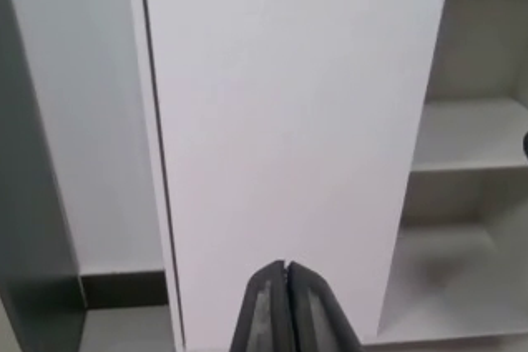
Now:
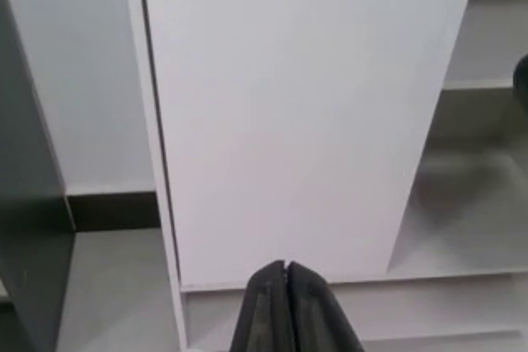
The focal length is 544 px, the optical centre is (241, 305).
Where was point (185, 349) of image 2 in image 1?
out of view
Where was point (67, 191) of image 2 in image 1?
[81, 272]
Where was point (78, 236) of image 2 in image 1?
[89, 313]
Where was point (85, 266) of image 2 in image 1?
[95, 341]
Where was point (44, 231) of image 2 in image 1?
[58, 306]
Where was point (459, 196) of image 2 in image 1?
[442, 268]
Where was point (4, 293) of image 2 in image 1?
out of view
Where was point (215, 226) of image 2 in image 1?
[216, 294]
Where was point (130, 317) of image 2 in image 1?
out of view
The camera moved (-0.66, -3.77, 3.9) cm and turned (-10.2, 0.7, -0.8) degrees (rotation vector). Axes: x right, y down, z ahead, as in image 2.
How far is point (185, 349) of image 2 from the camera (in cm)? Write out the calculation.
In image 1: out of view, so can't triangulate
Depth ≈ 64.1 cm
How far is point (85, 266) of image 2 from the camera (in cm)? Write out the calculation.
In image 1: (95, 341)
Lens distortion: small
Without the rotation = (95, 341) rotated by (10.2, -0.7, 0.8) degrees = (87, 242)
Shift in y = 242 - 266 = -24 px
Pixels from centre = 242 - 305 = -63 px
Depth = (focal length × move down - pixels from centre × move ahead) / shift = (544 × (-3.77) - (-63) × 3.9) / (-24) = (-2050.88 - (-245.7)) / (-24) = -1805.18 / (-24) = 75.2 cm
